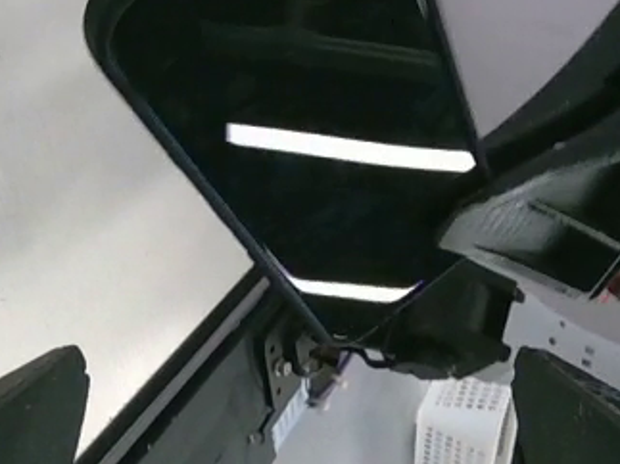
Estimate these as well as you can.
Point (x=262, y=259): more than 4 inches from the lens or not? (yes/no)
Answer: yes
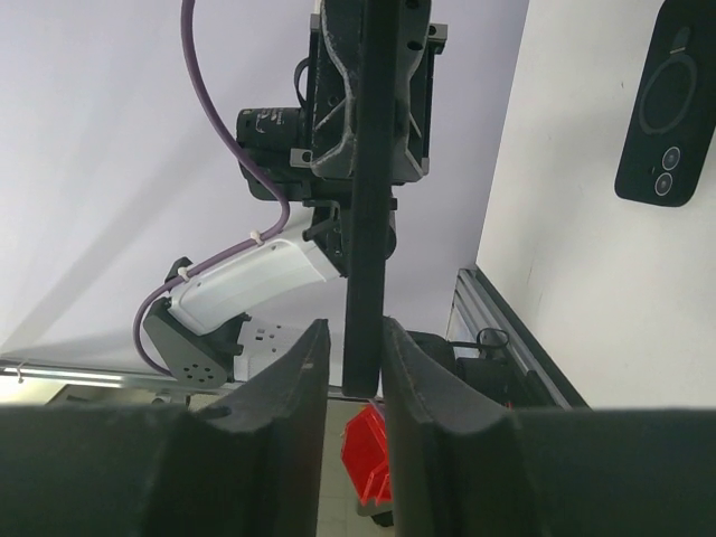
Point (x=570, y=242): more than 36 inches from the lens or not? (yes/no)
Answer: no
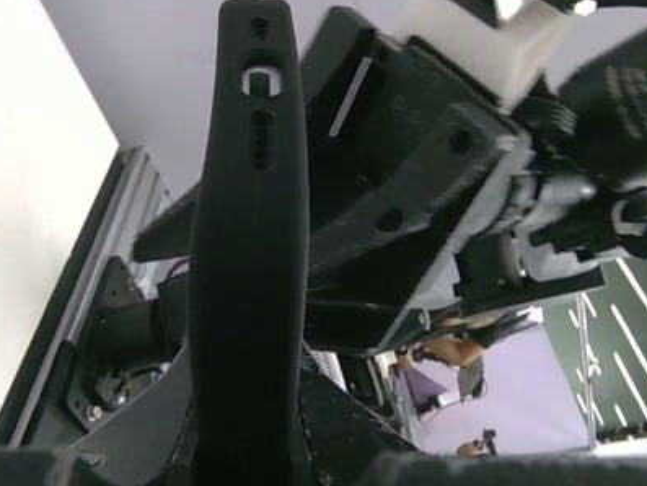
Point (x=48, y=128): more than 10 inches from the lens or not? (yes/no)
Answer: yes
